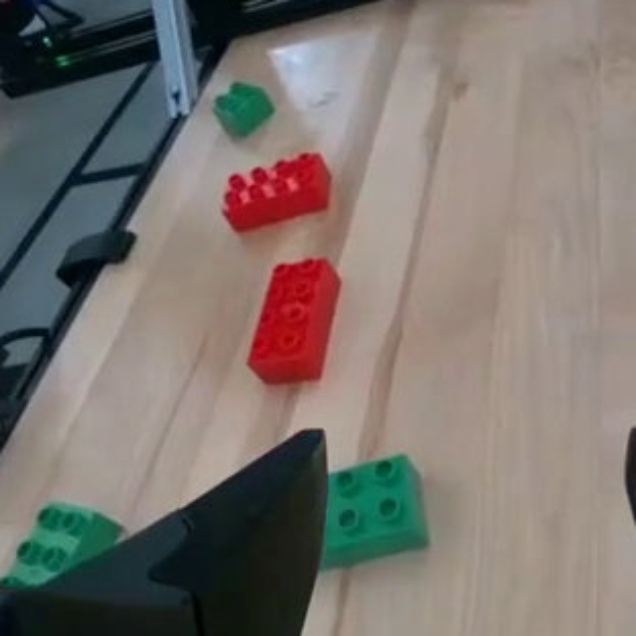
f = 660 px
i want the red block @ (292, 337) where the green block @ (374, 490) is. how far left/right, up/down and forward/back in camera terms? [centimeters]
4.2 cm right; 5.9 cm down; 6.2 cm back
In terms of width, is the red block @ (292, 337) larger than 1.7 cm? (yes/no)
yes
